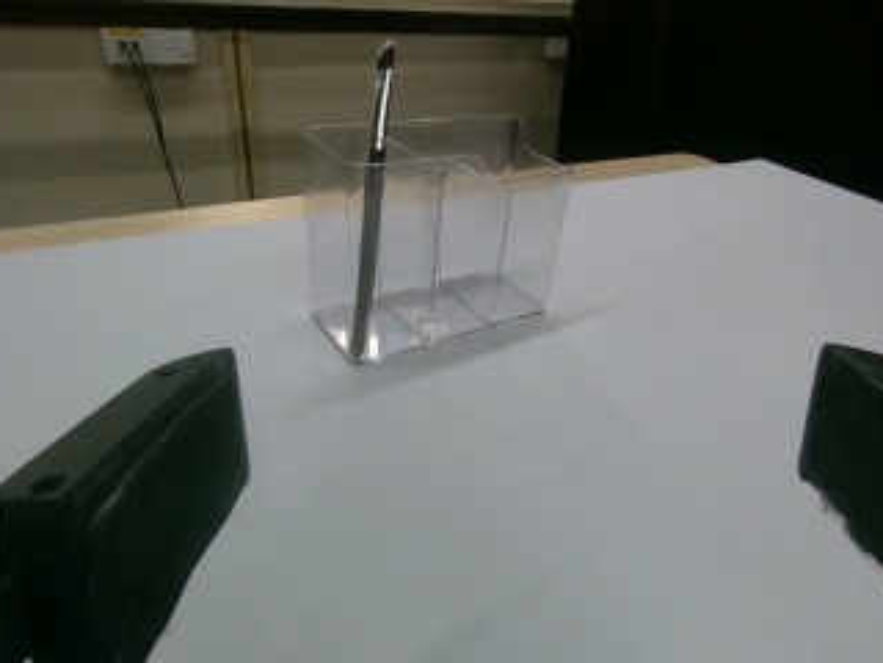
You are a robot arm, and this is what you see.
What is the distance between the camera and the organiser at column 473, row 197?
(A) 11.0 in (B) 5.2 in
(A)
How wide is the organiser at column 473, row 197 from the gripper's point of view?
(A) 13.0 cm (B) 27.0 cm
(A)
